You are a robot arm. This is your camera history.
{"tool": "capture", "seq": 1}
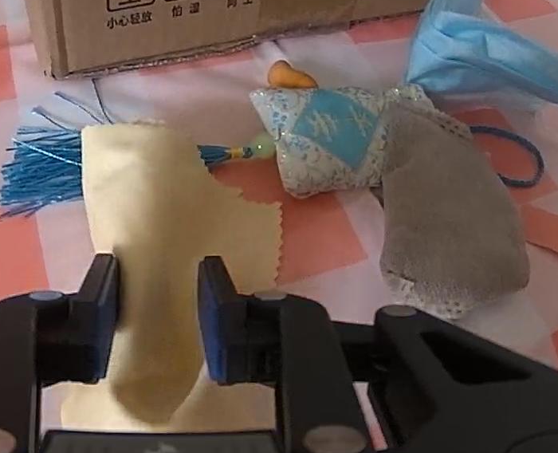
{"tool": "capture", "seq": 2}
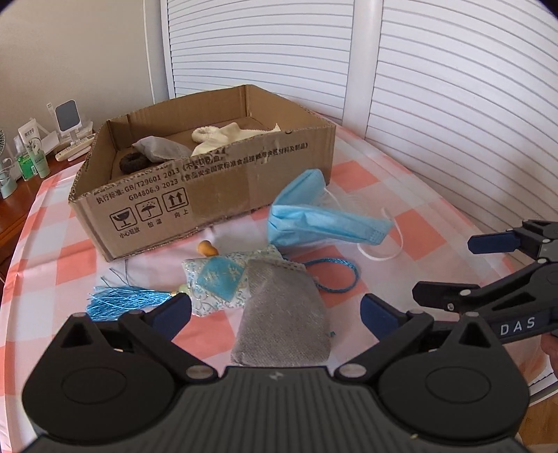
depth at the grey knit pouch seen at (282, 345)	14.6 cm
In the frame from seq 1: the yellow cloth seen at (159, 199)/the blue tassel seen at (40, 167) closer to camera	the yellow cloth
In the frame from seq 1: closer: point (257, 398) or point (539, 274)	point (257, 398)
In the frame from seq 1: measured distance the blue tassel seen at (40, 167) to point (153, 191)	8.8 cm
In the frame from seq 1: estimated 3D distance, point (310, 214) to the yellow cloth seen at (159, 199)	8.9 cm
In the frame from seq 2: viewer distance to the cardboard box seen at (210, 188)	21.2 cm
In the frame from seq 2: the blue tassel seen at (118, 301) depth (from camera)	17.9 cm
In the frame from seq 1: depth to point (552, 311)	21.2 cm
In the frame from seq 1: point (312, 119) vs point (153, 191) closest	point (153, 191)
